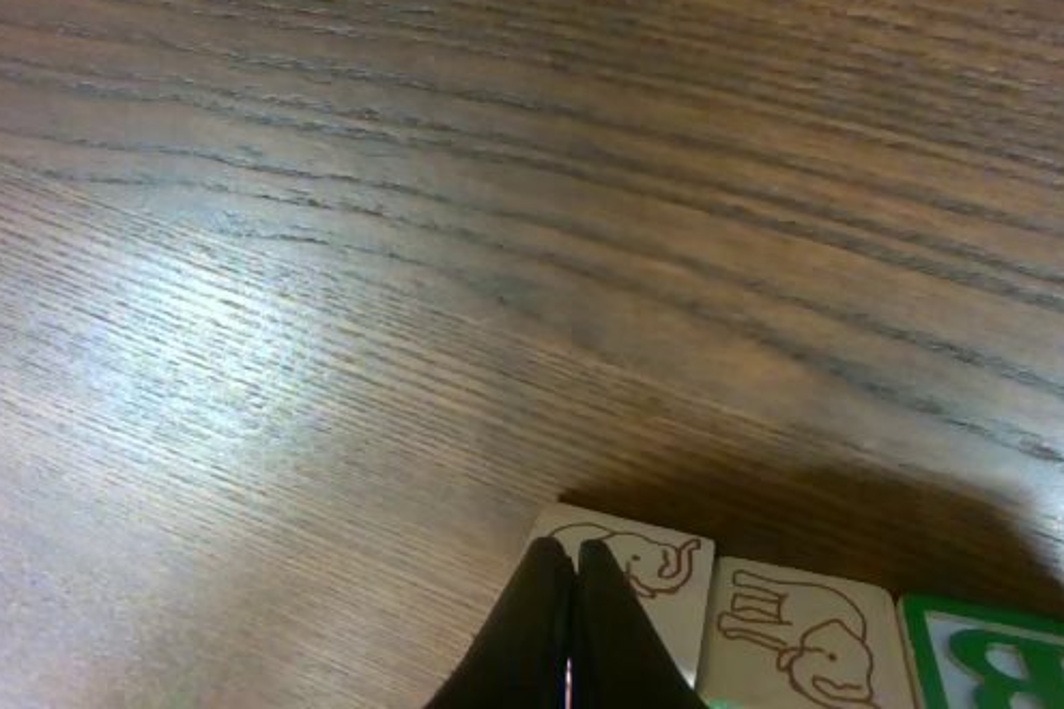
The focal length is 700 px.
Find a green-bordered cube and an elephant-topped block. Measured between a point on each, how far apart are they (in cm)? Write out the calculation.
Green-bordered cube: at (994, 658), depth ~ 10.1 cm
Elephant-topped block: at (802, 637), depth ~ 10.4 cm
Difference across the image ~ 2.7 cm
Depth difference = 10.4 - 10.1 = 0.3 cm
Straight-line distance = sqrt(difference across the image**2 + depth difference**2) = sqrt(2.7**2 + 0.3**2) = 2.7 cm
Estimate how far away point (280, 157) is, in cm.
11.9
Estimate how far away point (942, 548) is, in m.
0.110
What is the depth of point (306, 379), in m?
0.135
